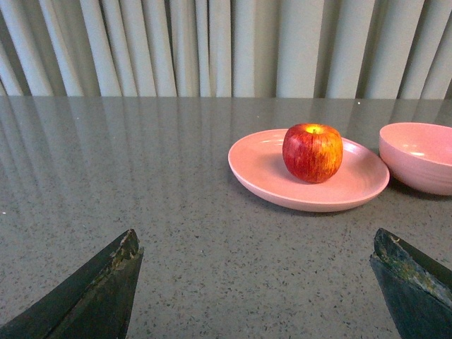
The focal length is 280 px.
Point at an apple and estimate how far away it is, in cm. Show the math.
Pixel: (313, 147)
Edge pixels: (283, 151), (342, 155)
Span in pixels = sqrt((342 - 283)^2 + (155 - 151)^2) = 59 px
Actual span ≈ 6.7 cm
Depth = focal length * actual span / span in pixels = 280 * 6.7 / 59 = 31.8 cm
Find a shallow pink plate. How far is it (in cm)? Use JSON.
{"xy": [255, 157], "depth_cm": 39.7}
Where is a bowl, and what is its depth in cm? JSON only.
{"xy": [413, 141], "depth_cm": 39.0}
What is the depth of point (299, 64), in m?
0.671
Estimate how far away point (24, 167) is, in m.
0.388
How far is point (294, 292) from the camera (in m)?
0.216
